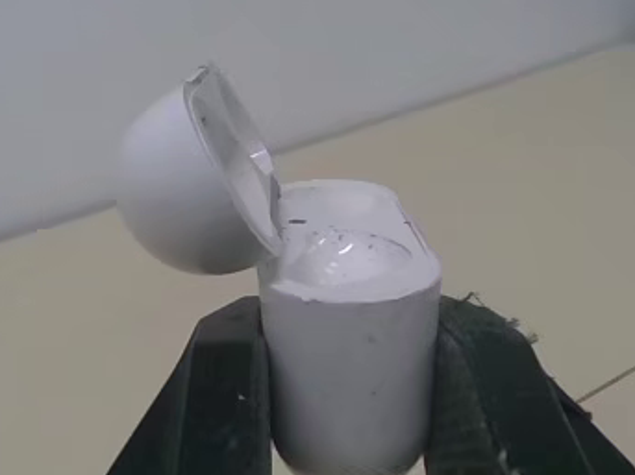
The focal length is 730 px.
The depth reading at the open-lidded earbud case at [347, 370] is 7.6 cm.
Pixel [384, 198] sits 9.0 cm from the camera.
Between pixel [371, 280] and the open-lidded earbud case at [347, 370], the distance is 1.0 cm.
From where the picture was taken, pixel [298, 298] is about 7.5 cm away.
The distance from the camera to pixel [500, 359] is 7.5 cm.
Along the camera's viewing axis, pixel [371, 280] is 7.6 cm out.
